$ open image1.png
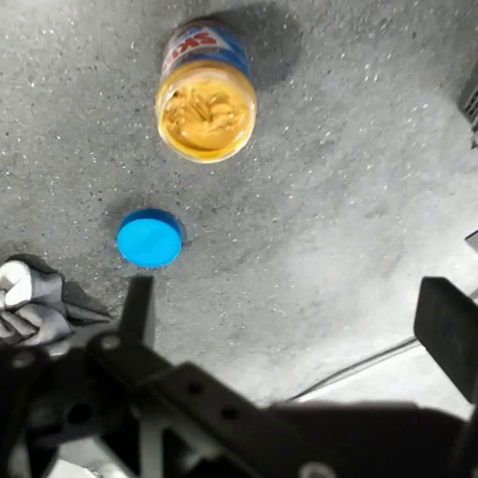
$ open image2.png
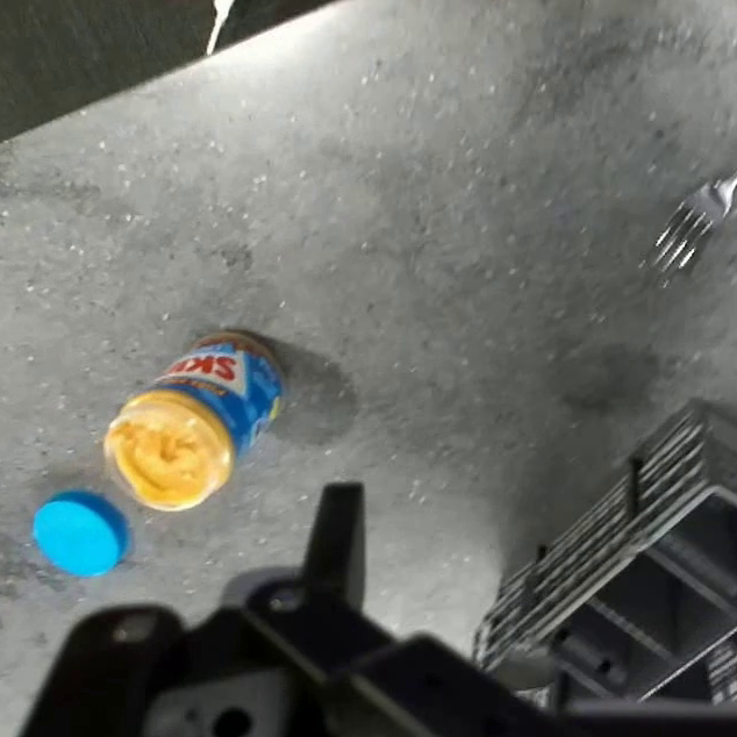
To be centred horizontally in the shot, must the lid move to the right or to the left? right
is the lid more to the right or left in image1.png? left
